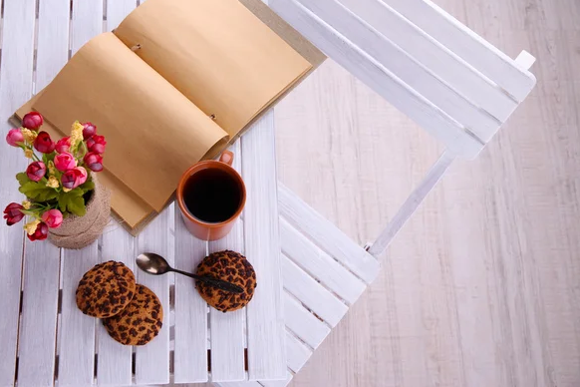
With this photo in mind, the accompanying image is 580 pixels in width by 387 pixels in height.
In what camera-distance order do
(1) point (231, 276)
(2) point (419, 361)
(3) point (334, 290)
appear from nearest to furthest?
1. (1) point (231, 276)
2. (3) point (334, 290)
3. (2) point (419, 361)

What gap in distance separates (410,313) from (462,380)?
23 centimetres

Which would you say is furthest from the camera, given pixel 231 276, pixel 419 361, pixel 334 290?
pixel 419 361

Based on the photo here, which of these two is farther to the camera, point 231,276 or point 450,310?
point 450,310

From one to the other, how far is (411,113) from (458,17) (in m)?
0.97

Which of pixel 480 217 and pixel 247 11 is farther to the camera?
pixel 480 217

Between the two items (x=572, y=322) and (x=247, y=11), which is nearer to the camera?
(x=247, y=11)

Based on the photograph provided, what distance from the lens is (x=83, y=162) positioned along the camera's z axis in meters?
0.67

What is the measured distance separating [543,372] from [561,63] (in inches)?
37.8

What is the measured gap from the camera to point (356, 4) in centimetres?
92

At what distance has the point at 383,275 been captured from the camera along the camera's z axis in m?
1.68

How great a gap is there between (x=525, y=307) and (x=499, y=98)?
1025mm

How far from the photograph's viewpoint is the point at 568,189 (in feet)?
5.87

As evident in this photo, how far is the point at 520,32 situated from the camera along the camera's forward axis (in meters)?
1.88

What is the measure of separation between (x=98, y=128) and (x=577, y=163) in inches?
59.6

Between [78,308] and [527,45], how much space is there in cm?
163

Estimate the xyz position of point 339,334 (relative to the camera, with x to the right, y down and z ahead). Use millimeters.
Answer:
(138, 395, 1638)

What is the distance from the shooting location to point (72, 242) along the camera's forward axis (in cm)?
78

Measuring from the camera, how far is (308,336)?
109 centimetres

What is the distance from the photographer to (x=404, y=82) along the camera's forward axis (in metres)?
1.02

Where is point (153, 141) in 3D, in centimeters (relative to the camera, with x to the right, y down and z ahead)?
(-20, -8, 84)

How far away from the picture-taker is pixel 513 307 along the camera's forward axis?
5.56ft

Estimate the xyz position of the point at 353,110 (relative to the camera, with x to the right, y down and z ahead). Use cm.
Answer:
(19, -25, 177)
